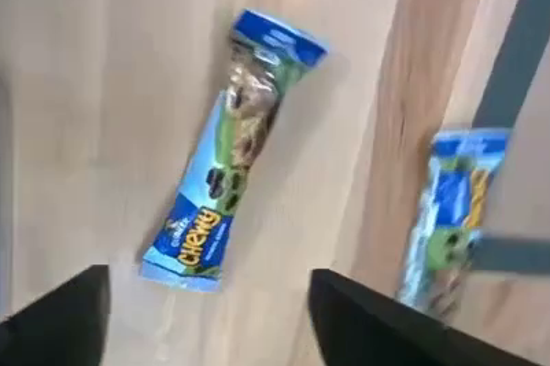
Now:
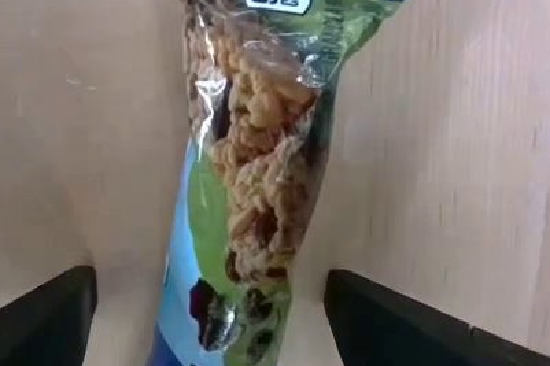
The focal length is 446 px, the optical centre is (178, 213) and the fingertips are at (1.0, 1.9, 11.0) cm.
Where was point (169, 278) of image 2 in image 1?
[193, 168]
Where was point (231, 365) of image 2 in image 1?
[218, 208]
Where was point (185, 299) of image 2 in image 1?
[204, 175]
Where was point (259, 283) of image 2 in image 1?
[240, 171]
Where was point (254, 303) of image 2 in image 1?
[234, 181]
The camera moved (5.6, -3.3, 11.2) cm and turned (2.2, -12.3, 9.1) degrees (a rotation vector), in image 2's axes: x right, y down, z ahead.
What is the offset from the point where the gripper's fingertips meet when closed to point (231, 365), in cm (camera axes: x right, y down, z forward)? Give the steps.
Match in image 1: (218, 208)
Lens distortion: small
Corrected for the turn = (218, 208) rotated by (-2.2, 12.3, -9.1) degrees = (318, 211)
Disparity in y = 211 − 365 = -154 px
Pixels from centre = 211 − 213 = -2 px
Depth = (focal length × move down − pixels from centre × move ahead) ÷ disparity = (446 × (-3.3) − (-2) × 11.2) ÷ (-154) = (-1471.8 − (-22.4)) ÷ (-154) = -1449.4 ÷ (-154) = 9.4 cm
Right of the camera = (x − centre x) × depth ÷ focal length = (231 − 178) × 9.4 ÷ 446 = 1.1 cm
Down from the camera = (y − centre y) × depth ÷ focal length = (365 − 213) × 9.4 ÷ 446 = 3.2 cm
From the fingertips = (right, down, depth) − fingertips = (1.1, 3.2, 9.4) − (1.0, 1.9, 11.0) = (0.1, 1.3, -1.6) cm
Would the fingertips close on that exact spot? yes
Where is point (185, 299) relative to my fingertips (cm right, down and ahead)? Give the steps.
Match in image 1: (204, 175)
Lens distortion: small
Corrected for the turn = (204, 175) rotated by (-2.2, 12.3, -9.1) degrees = (297, 180)
Disparity in y = 180 − 299 = -119 px
Pixels from centre = 180 − 213 = -33 px
Depth = (focal length × move down − pixels from centre × move ahead) ÷ disparity = (446 × (-3.3) − (-33) × 11.2) ÷ (-119) = (-1471.8 − (-369.6)) ÷ (-119) = -1102.2 ÷ (-119) = 9.3 cm
Right of the camera = (x − centre x) × depth ÷ focal length = (185 − 178) × 9.3 ÷ 446 = 0.1 cm
Down from the camera = (y − centre y) × depth ÷ focal length = (299 − 213) × 9.3 ÷ 446 = 1.8 cm
From the fingertips = (right, down, depth) − fingertips = (0.1, 1.8, 9.3) − (1.0, 1.9, 11.0) = (-0.9, -0.1, -1.7) cm
Would the fingertips close on that exact spot? yes
